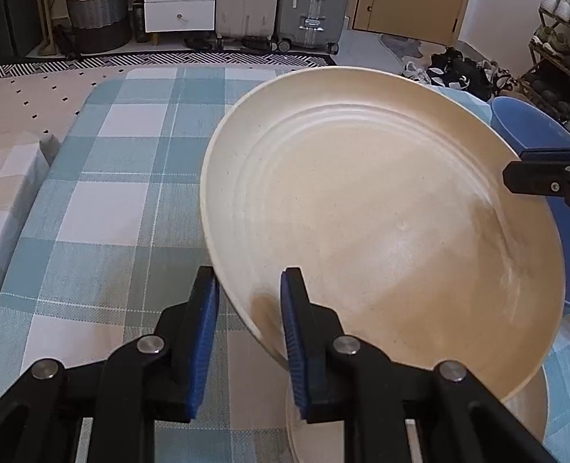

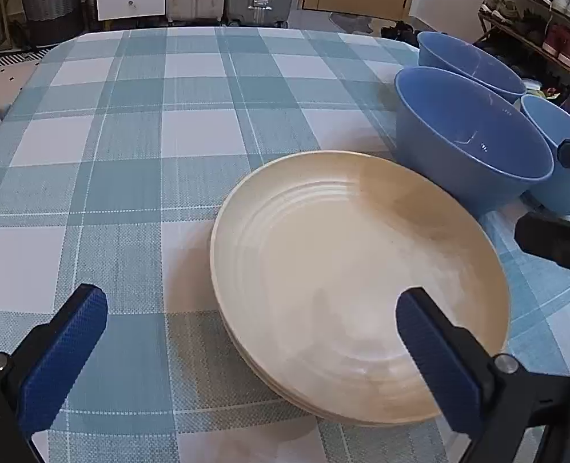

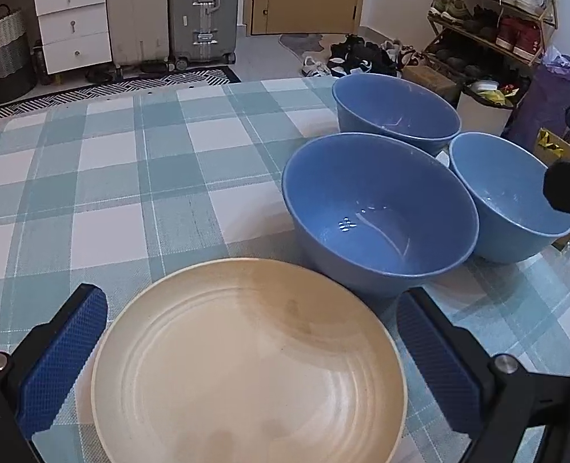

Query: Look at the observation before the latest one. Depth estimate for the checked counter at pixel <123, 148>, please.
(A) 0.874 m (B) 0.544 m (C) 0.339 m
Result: C
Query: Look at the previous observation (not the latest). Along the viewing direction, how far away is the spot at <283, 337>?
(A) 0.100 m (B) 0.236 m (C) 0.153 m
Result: B
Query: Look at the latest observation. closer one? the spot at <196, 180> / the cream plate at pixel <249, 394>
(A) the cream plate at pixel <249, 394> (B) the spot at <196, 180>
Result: A
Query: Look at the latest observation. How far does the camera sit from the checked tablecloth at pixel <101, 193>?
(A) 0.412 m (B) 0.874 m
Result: A
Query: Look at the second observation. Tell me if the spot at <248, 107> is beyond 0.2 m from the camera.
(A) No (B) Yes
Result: B
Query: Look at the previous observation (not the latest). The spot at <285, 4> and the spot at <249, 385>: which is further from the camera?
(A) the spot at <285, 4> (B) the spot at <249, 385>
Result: A
